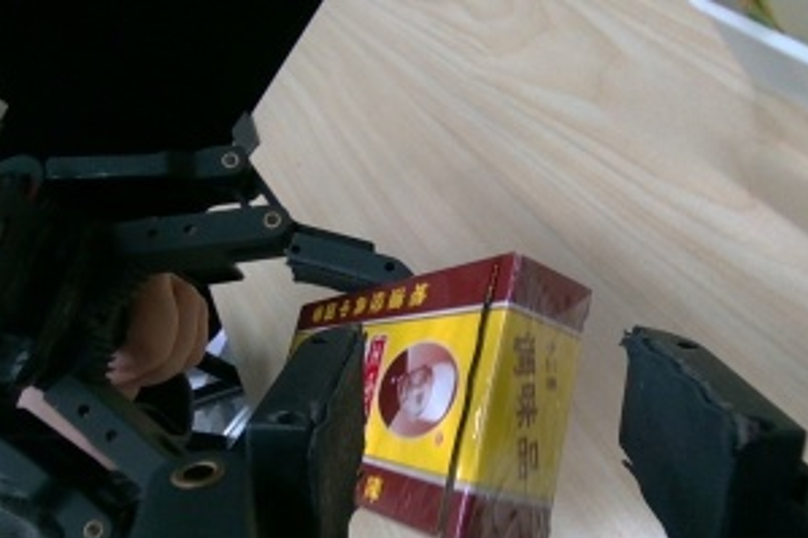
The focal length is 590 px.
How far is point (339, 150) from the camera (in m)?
0.350
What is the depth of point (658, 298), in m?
0.195
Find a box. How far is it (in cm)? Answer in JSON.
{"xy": [460, 406], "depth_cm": 11.8}
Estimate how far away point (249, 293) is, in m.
0.375
